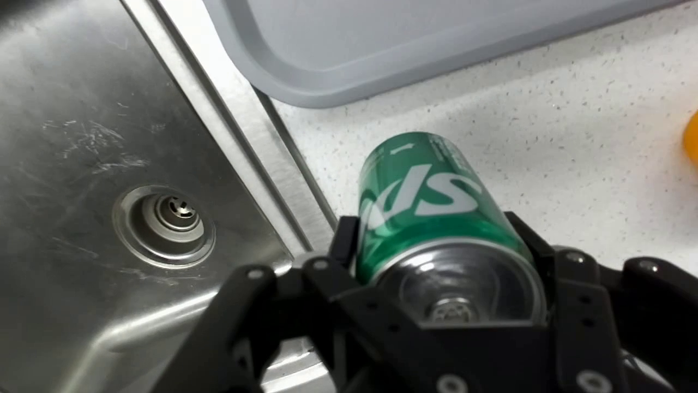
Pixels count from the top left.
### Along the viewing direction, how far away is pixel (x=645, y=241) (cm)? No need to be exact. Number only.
33

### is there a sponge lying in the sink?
No, there's no sponge in the visible part of the sink.

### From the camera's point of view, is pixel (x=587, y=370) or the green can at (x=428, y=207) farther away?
green can at (x=428, y=207)

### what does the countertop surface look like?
It's white or off-white with small darker speckles scattered over it.

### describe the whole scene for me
A black gripper is holding a green soda can with white lettering near the edge of a stainless steel sink. The sink basin with its round drain is on the left, and a speckled light countertop is on the right. A grey tray sits on the counter at the top, and part of an orange object shows at the right edge.

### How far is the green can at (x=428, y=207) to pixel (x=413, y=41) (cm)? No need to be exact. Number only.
15

